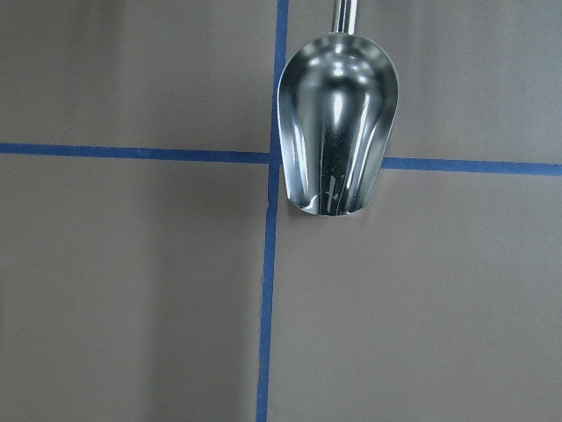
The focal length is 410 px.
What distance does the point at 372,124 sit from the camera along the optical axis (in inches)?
13.01

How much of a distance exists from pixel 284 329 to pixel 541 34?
0.34 meters

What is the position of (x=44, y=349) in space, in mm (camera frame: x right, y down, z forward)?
(-223, 131, 380)

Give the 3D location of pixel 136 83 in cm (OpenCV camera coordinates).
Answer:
(-13.5, -11.8, 37.7)

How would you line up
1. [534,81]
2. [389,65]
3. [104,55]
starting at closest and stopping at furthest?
[389,65], [534,81], [104,55]

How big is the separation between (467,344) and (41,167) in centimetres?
42.1

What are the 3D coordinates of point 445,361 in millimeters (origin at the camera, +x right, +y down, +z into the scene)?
(144, 134, 358)

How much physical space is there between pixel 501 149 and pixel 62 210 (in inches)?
15.85

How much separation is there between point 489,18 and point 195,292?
0.36m

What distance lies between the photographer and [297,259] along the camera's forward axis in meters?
0.37

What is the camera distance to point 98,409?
0.38 m

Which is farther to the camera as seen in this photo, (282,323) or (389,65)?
(282,323)

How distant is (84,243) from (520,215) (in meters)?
0.39

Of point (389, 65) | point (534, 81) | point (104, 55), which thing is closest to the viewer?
point (389, 65)

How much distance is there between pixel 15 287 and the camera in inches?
15.05

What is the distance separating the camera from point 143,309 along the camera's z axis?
0.38 meters

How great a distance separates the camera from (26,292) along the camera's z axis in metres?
0.38

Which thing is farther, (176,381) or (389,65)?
(176,381)

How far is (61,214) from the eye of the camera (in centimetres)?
38.0

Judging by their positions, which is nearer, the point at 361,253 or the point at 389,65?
the point at 389,65

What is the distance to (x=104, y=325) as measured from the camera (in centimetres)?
37.7

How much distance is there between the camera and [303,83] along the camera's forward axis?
1.085 ft

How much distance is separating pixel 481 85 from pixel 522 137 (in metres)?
0.06
